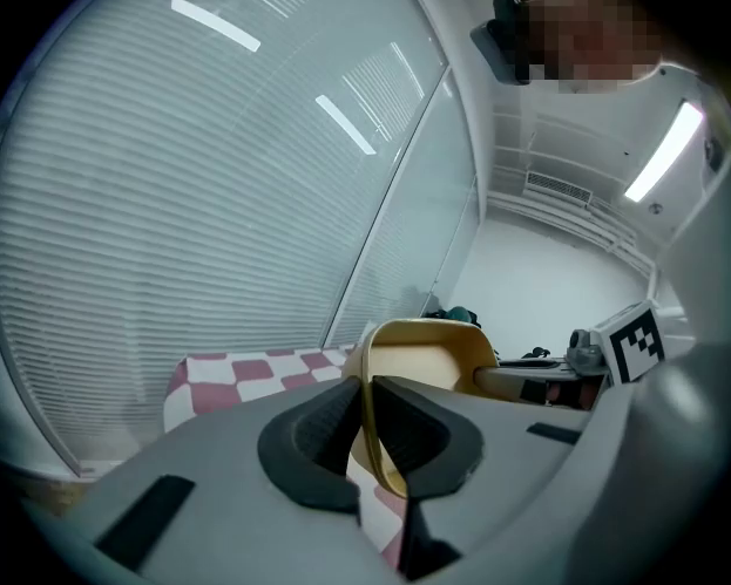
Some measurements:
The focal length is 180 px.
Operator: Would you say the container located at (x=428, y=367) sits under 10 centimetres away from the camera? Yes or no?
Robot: No
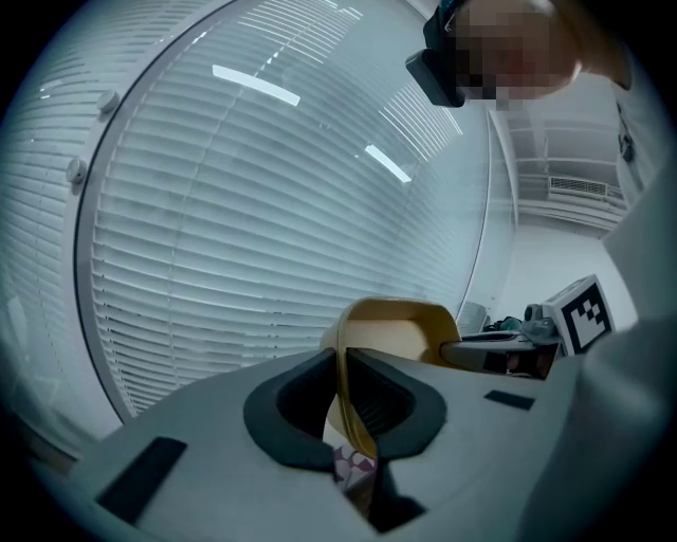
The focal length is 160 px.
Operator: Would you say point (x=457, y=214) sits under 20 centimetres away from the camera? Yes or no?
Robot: No
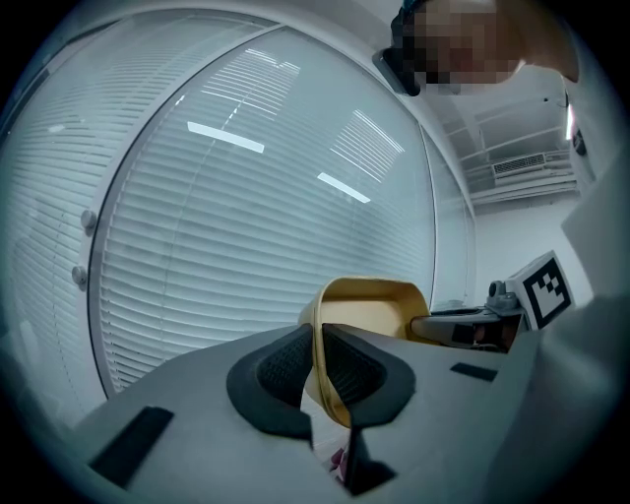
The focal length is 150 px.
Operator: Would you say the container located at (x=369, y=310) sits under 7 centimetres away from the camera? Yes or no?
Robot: No
